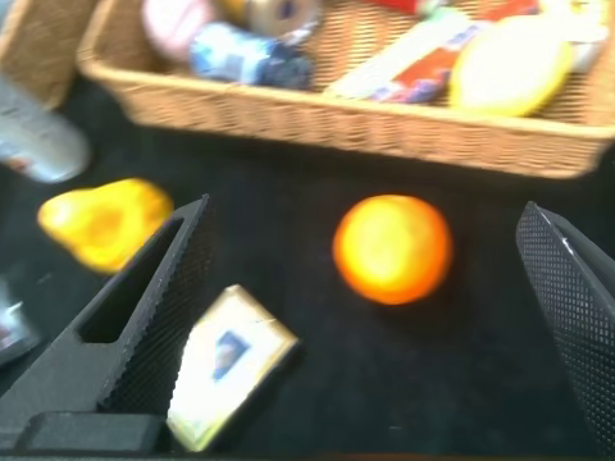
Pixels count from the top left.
### Guess how far pixel (295,149) is from the lens. Give it in meters. Just the number.
0.349

### please estimate depth for pixel (139,346)
Give it in meters. Just the number.
0.080

### Compute the depth of pixel (190,86) in camera coordinates. Give it in meters. Just the number.
0.306

